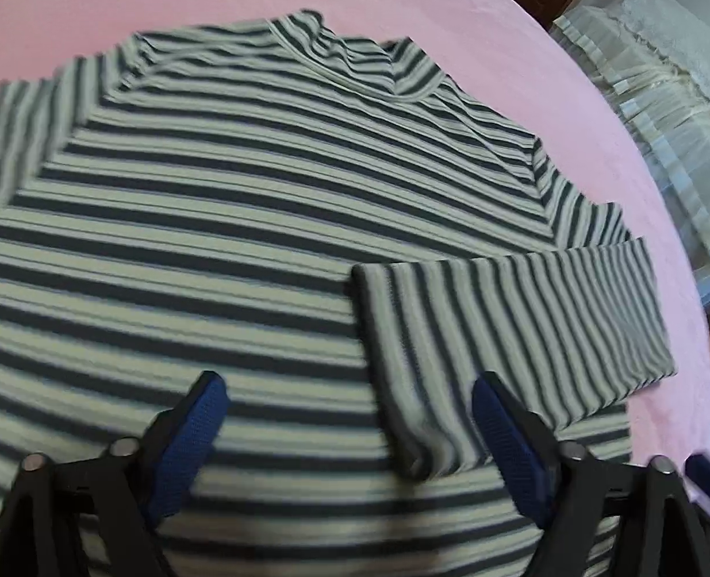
Operator: The spot at pixel (534, 467) and the spot at pixel (613, 119): how much farther off is the second one (centimetres)? Answer in JSON.
Robot: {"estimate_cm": 46.4}
Operator: Am I right that the spot at pixel (634, 255) is closer to the camera than the spot at pixel (402, 228), or not? Answer in JSON.
Robot: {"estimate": false}
Operator: Depth estimate for the spot at pixel (226, 358), please. Measure in centimetres. Answer in JSON.
Robot: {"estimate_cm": 12.2}
